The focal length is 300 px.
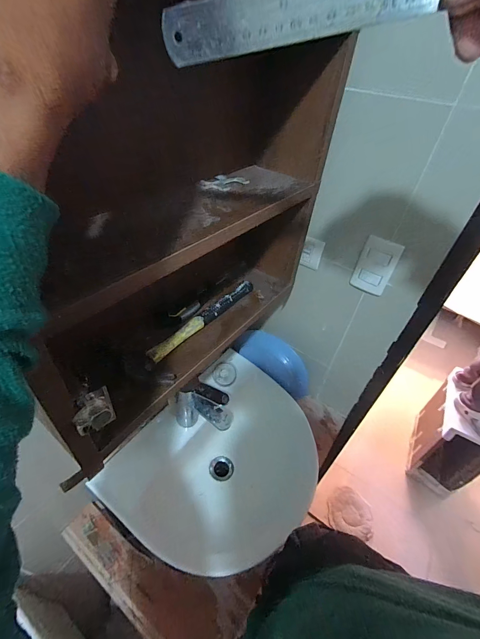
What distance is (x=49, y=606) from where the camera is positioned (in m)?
0.662

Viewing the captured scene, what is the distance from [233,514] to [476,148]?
80.3 centimetres

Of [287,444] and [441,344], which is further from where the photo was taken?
[441,344]

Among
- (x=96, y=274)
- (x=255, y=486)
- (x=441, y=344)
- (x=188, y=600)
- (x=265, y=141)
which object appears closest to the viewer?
(x=96, y=274)

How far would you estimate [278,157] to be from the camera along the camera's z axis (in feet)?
1.643

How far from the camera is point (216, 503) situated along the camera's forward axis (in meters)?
0.713

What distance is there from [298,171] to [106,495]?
685 mm

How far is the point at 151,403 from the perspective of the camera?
406 mm

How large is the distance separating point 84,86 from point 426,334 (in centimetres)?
255.8

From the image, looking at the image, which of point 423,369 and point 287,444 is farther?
point 423,369

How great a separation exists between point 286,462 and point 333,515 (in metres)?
0.710

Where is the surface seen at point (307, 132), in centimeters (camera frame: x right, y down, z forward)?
(10.4, -28.8, 46.5)

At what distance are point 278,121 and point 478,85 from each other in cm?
26.5

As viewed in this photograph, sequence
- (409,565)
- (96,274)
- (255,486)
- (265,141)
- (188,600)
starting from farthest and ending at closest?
(409,565) → (255,486) → (188,600) → (265,141) → (96,274)

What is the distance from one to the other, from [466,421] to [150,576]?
3.960 feet

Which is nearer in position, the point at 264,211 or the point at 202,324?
the point at 264,211

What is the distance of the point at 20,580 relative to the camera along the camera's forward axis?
1.767 feet

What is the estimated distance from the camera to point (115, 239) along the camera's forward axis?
1.330ft

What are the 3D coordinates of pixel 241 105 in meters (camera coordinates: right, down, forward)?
(0.002, -0.322, 0.452)

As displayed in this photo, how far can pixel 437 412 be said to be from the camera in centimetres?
141.6

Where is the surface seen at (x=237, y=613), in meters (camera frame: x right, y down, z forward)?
(-0.004, 0.535, 0.548)

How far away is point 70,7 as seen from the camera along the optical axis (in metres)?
0.105

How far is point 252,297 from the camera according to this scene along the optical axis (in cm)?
59.6
